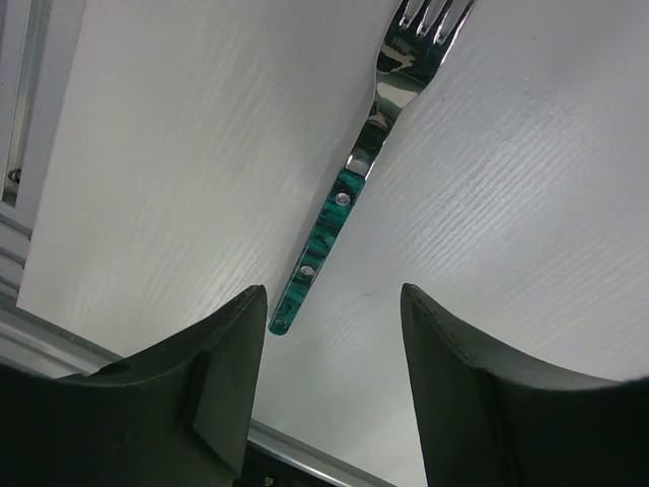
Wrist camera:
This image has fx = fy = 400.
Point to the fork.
column 355, row 194
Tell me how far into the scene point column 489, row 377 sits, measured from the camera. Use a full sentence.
The estimated depth of point column 489, row 377 from the camera is 0.066 meters.
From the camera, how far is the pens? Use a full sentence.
I can't see the pens here.
